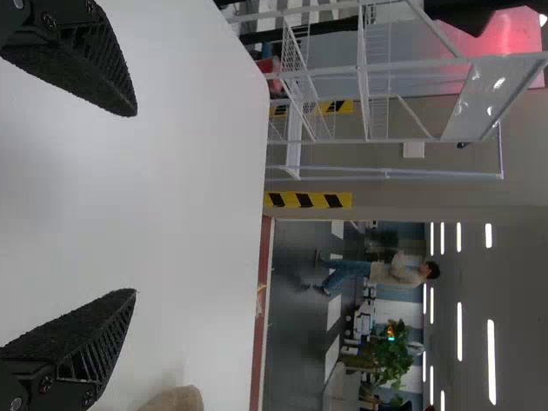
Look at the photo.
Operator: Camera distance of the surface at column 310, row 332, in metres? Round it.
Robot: about 5.1m
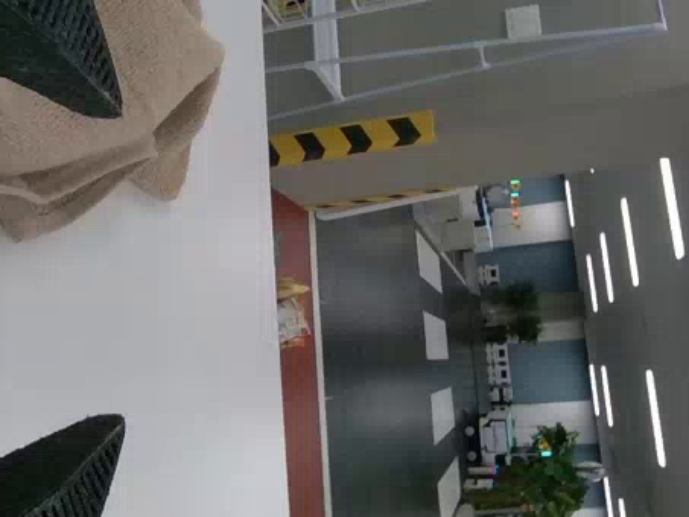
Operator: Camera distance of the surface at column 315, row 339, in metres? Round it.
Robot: about 3.1m
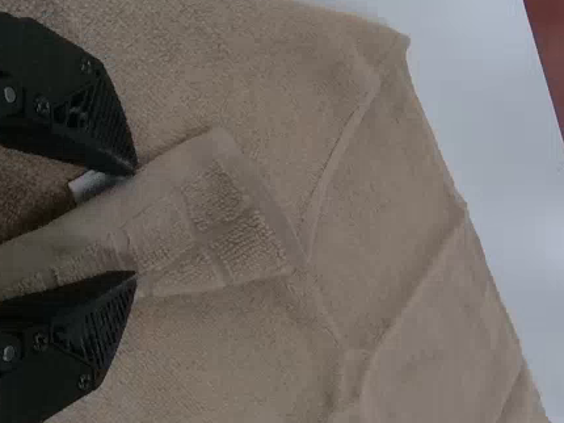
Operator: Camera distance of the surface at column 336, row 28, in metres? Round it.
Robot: about 0.3m
